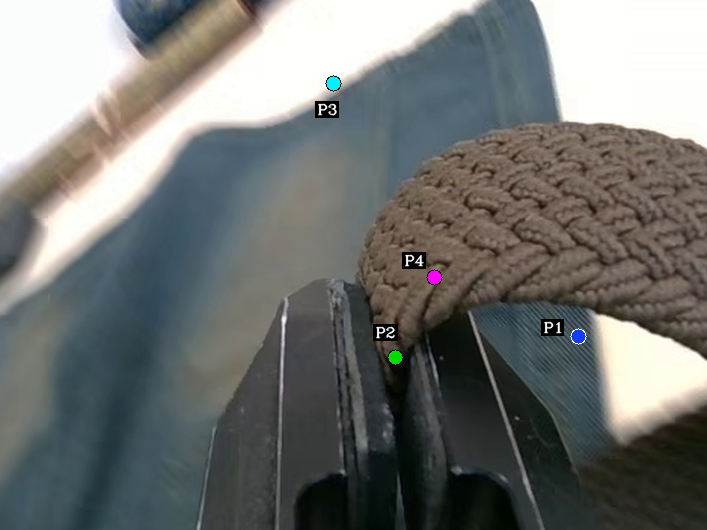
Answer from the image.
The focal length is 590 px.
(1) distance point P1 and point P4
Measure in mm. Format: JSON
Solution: {"answer_mm": 93}
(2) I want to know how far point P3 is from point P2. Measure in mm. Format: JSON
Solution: {"answer_mm": 305}
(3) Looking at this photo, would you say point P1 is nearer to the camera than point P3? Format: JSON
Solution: {"answer": true}
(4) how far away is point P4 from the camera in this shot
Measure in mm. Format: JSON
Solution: {"answer_mm": 67}
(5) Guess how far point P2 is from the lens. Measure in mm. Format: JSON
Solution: {"answer_mm": 68}
